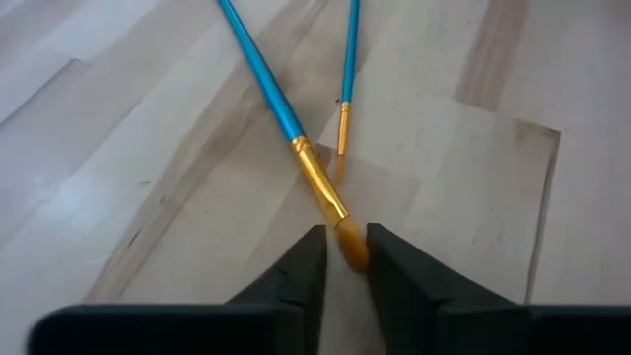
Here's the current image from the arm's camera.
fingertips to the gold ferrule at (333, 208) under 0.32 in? No
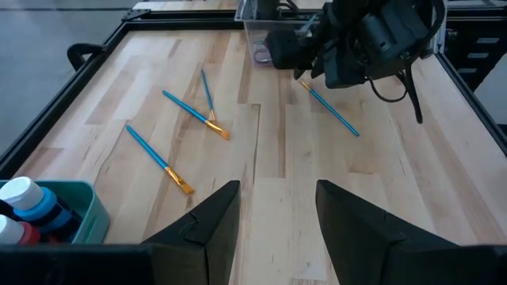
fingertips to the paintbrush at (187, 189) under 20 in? Yes
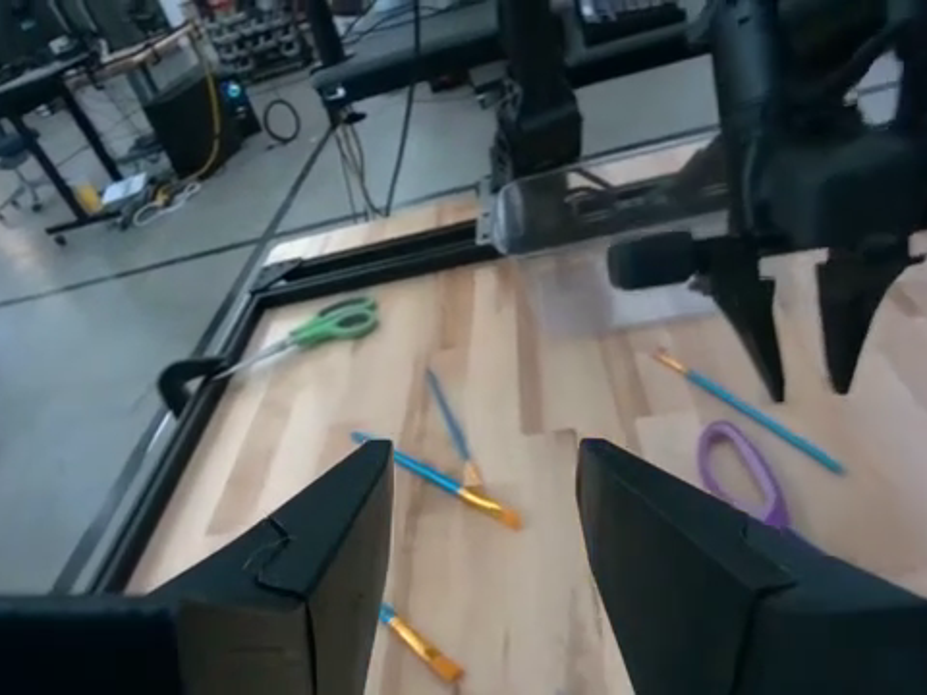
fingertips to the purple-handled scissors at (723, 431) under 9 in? No
